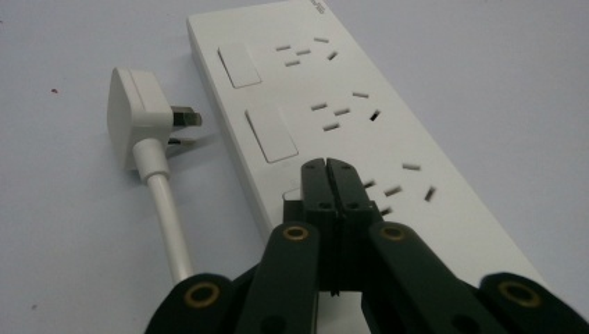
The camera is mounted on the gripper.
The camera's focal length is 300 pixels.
The surface at (52, 60) is how far from the camera?
Approximately 17.4 cm
Estimate the camera's range to the surface at (409, 173).
Approximately 12.7 cm
Guess how far the surface at (346, 141) is from the lens.
Approximately 13.3 cm
is the surface at (538, 36) further away than 53 cm from cam
True or false?
False
Is distance camera to the surface at (106, 139) smaller than 7.7 cm? True or false?
False
Tell me how far it is between the surface at (409, 173) and the surface at (521, 34).
Approximately 20.2 cm
Distance between the surface at (24, 191) and the surface at (52, 60) please
Approximately 8.7 cm
